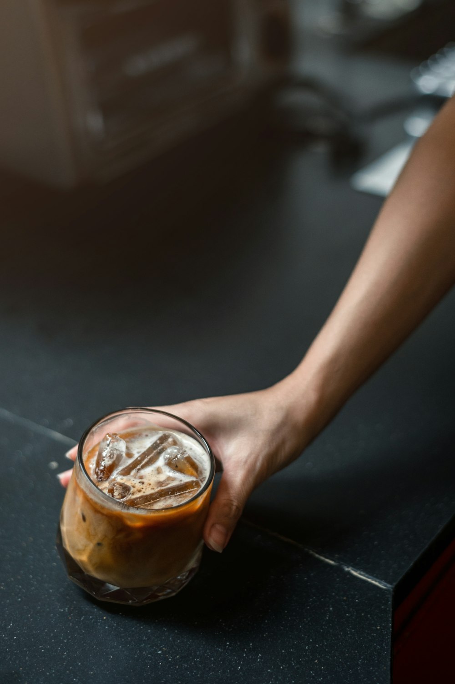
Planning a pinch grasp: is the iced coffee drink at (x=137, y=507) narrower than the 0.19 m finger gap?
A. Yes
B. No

A.

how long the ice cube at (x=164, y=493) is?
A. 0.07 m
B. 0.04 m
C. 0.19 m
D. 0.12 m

B.

